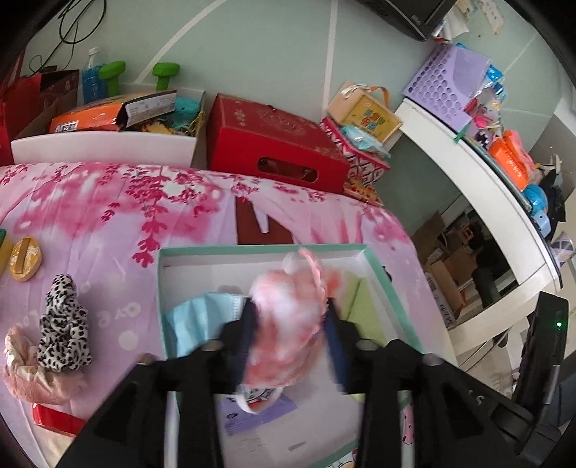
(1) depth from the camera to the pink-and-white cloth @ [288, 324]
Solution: The pink-and-white cloth @ [288, 324] lies at roughly 10.7 centimeters from the camera.
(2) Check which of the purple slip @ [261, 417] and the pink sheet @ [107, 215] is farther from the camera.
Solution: Comparing the pink sheet @ [107, 215] and the purple slip @ [261, 417], the more distant object is the pink sheet.
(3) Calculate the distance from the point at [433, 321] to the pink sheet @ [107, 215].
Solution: The 3D distance between the point at [433, 321] and the pink sheet @ [107, 215] comes to 55.1 centimeters.
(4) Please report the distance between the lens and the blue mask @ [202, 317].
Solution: From the lens, the blue mask @ [202, 317] is about 15.4 centimeters away.
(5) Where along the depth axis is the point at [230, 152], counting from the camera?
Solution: Relative to the camera, the point at [230, 152] sits at a depth of 38.0 centimeters.
